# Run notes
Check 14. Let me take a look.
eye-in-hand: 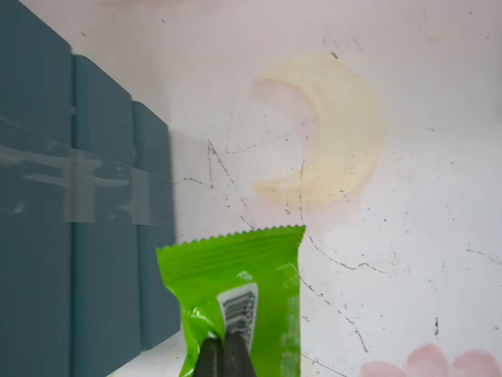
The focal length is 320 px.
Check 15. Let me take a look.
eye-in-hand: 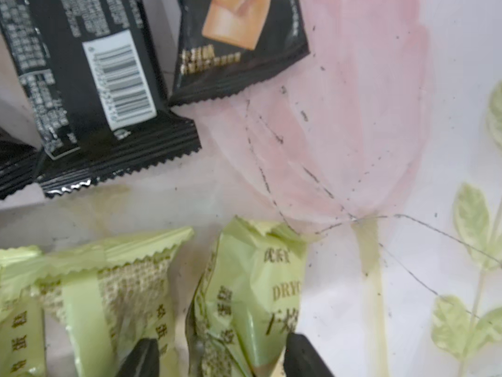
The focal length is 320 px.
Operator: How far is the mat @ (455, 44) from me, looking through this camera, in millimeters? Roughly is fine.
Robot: About 144 millimetres.
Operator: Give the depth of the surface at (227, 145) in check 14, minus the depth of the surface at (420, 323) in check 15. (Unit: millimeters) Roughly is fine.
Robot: 174 millimetres.
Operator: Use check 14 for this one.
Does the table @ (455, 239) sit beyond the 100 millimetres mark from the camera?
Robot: Yes.
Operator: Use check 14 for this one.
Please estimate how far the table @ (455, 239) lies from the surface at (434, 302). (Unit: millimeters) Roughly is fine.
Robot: About 52 millimetres.
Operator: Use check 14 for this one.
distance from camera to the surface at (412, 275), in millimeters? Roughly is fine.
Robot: About 286 millimetres.
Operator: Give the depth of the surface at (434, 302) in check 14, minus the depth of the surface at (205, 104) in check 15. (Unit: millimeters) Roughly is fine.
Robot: 164 millimetres.
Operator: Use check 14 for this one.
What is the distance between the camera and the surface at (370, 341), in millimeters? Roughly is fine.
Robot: About 284 millimetres.
